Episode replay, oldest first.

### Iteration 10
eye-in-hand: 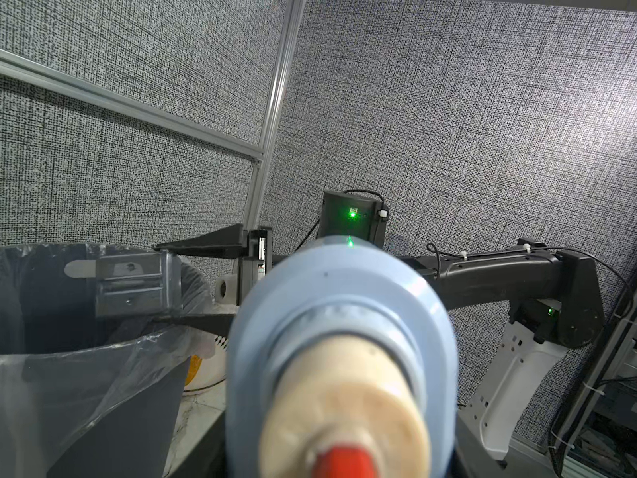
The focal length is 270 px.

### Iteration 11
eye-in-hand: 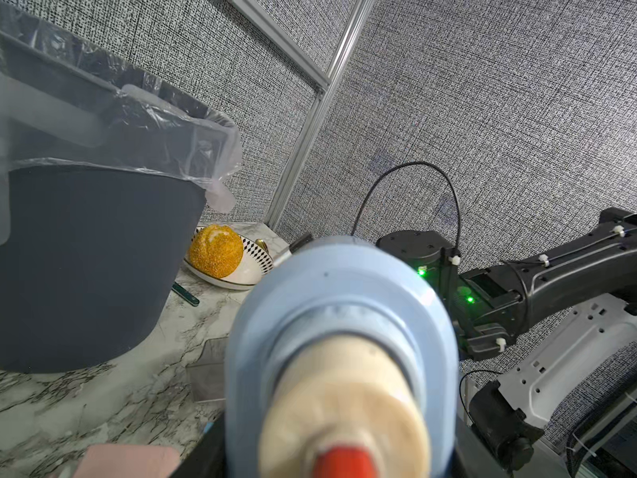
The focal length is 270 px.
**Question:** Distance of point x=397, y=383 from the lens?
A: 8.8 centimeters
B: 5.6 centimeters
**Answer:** B

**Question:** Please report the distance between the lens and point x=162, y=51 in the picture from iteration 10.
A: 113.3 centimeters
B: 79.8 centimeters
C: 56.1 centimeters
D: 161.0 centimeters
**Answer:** C

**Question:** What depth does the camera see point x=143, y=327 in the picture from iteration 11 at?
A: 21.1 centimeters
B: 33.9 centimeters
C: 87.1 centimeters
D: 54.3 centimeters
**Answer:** B

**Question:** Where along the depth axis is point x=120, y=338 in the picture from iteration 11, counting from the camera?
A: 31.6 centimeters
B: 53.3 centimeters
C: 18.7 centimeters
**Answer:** A

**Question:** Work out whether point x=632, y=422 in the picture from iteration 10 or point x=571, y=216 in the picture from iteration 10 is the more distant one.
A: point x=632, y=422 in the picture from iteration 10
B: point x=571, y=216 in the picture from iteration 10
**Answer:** A

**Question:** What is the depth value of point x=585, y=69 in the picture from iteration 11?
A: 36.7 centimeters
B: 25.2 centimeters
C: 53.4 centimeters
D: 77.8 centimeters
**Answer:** C

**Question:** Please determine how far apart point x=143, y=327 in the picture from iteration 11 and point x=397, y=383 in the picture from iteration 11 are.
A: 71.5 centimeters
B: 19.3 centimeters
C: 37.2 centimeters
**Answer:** C

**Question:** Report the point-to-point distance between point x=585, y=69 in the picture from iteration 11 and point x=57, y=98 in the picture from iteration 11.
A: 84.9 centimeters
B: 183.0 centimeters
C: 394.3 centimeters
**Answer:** A

